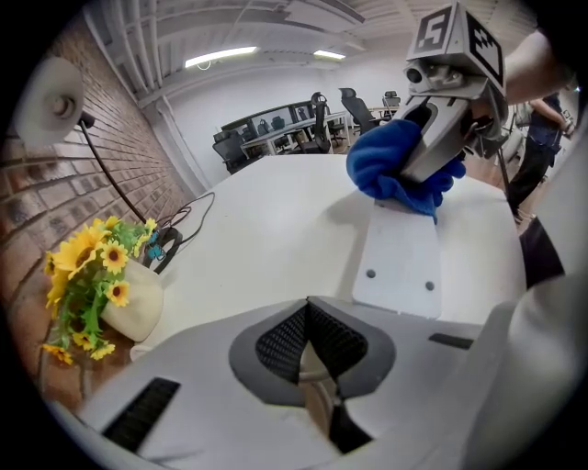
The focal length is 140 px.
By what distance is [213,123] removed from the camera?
92.63 inches

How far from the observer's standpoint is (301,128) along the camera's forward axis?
6.292 ft

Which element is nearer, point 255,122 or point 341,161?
point 341,161

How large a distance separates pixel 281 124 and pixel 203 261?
4.47 metres

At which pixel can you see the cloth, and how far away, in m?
(393,167), 0.107 m

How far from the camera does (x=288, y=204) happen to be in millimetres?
231

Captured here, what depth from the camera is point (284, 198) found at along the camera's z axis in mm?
248

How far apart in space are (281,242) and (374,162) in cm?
13.3

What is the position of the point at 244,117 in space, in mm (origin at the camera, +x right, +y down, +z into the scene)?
(-1530, -2827, 2738)

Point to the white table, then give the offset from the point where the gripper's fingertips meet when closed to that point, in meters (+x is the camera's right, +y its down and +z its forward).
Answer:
[276,220], offset (-0.053, -0.067, 0.096)

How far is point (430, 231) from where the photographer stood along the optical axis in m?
0.09

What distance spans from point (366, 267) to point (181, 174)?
12.427 feet

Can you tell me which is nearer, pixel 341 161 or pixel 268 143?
pixel 341 161

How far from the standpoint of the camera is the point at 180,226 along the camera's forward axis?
1.076ft

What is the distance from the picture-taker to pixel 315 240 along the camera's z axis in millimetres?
158

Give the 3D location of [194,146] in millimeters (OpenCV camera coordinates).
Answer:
(-2437, -1826, 2271)

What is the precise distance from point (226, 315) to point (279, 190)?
236 millimetres

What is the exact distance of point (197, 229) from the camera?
0.900 feet
